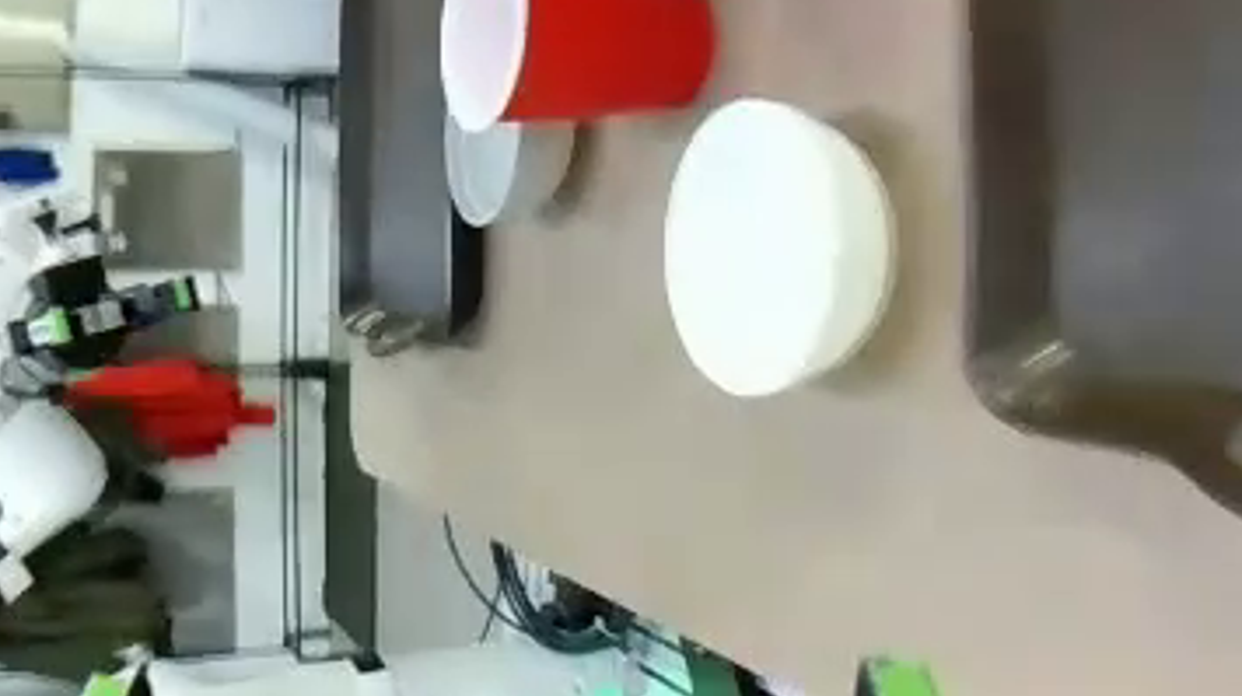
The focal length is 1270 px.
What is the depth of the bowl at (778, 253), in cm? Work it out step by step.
True size ≈ 10.5 cm
Edge pixels: (781, 103), (781, 393)
Size in pixels = 393 − 103 = 290 px
Depth = focal length × true size ÷ size in pixels = 1270 × 10.5 ÷ 290 = 46.0 cm
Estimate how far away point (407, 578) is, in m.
4.002
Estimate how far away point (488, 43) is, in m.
0.555
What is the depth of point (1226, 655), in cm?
31.6
